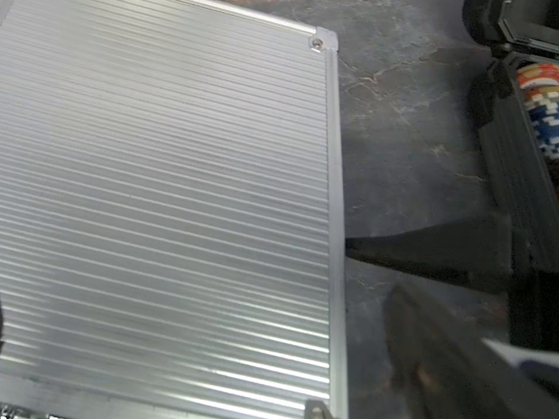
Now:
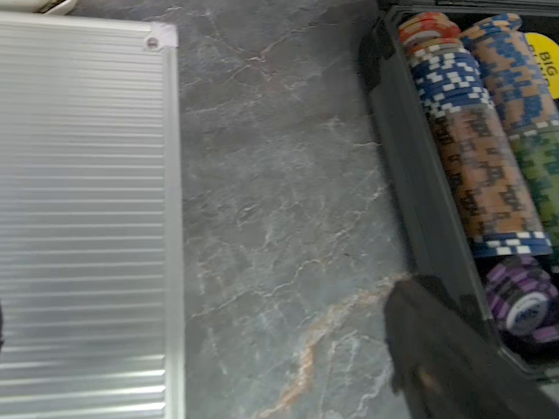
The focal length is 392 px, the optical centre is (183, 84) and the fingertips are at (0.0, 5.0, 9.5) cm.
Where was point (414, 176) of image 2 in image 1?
[527, 207]
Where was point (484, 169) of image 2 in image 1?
out of view
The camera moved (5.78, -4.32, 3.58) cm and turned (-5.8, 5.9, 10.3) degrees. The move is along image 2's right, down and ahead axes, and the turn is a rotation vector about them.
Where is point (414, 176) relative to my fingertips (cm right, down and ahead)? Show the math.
Same point in image 1: (527, 207)
Lens distortion: small
Without the rotation = (527, 207) rotated by (5.8, -5.9, -10.3) degrees = (467, 104)
Shift in y = 104 - 176 = -72 px
Pixels from centre = 104 - 84 = 20 px
Depth = (focal length * move down - pixels from centre * move ahead) / shift = (392 * (-4.32) - 20 * 3.58) / (-72) = (-1693.44 - 71.6) / (-72) = -1765.04 / (-72) = 24.5 cm
Right of the camera: about 14.5 cm
Down from the camera: about 5.4 cm
From the fingertips = (right, down, depth) - fingertips = (14.5, 5.4, 24.5) - (0.0, 5.0, 9.5) = (14.5, 0.4, 15.0) cm
Between the fingers? no
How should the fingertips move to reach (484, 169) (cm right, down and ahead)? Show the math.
Same point in image 1: out of view, so can't triangulate
Estimated depth: about 22.7 cm
Right of the camera: about 17.4 cm
Down from the camera: about 4.6 cm
From the fingertips = (right, down, depth) - fingertips = (17.4, 4.6, 22.7) - (0.0, 5.0, 9.5) = (17.4, -0.4, 13.2) cm
Between the fingers? no
